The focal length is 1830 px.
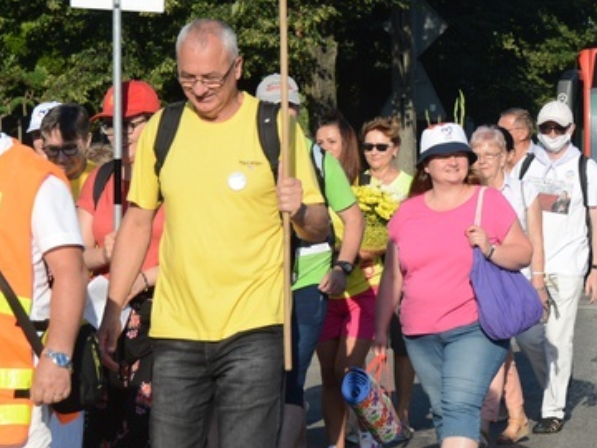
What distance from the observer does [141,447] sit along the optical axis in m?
6.84

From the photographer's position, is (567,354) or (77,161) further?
(567,354)

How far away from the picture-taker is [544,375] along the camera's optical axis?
1041 cm

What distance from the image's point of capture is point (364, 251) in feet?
30.7

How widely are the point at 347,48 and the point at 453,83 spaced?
4.42 meters

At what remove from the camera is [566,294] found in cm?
1055

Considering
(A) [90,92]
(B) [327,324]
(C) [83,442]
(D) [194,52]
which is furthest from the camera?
(A) [90,92]

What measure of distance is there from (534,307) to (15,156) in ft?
10.9

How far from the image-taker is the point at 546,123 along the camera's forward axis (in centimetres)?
1071

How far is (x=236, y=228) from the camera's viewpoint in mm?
5939

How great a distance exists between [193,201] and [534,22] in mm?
32405

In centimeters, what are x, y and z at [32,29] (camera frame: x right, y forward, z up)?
(-455, 3186, 334)

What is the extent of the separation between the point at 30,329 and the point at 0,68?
35719 mm

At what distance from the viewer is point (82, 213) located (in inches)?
287

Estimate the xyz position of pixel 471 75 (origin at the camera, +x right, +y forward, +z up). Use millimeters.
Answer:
(3504, 36977, 3007)

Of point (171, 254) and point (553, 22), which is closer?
point (171, 254)

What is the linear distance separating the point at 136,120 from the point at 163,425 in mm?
1969

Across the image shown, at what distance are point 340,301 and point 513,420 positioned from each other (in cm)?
143

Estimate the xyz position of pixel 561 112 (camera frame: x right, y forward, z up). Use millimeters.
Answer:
(1547, 10731, 661)

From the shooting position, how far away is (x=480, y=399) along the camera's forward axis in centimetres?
777

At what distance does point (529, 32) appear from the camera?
38179mm

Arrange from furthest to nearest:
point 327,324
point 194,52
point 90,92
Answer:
point 90,92 > point 327,324 > point 194,52
